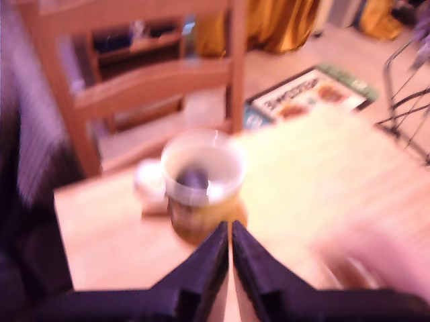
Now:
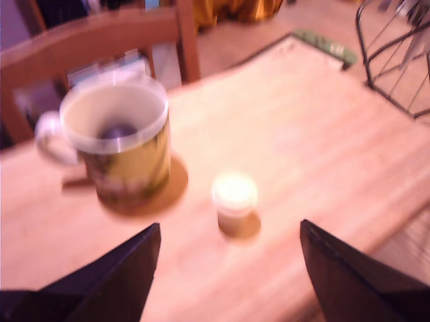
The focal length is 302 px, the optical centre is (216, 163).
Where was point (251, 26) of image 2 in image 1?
[277, 56]
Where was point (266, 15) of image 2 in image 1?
[292, 47]
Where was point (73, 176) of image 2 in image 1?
[153, 209]
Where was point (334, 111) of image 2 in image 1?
[374, 167]
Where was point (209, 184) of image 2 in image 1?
[267, 227]
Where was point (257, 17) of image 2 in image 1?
[283, 48]
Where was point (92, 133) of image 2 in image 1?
[176, 177]
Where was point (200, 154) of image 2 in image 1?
[257, 198]
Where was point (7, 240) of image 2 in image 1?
[100, 262]
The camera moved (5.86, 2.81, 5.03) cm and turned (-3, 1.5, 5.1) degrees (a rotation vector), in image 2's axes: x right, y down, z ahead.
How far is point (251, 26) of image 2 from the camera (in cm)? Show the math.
Same point in image 1: (277, 56)
Lens distortion: small
With the camera's turn undone = (277, 56) rotated by (3, -1.5, -5.1) degrees = (259, 34)
Parallax in x = 259 − 251 = 8 px, too small to triangulate
Estimated depth ≈ 188.5 cm
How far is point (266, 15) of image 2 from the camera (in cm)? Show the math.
Same point in image 1: (292, 47)
Lens distortion: small
With the camera's turn undone = (292, 47) rotated by (3, -1.5, -5.1) degrees = (274, 23)
Parallax in x = 274 − 266 = 8 px, too small to triangulate
Estimated depth ≈ 189.4 cm
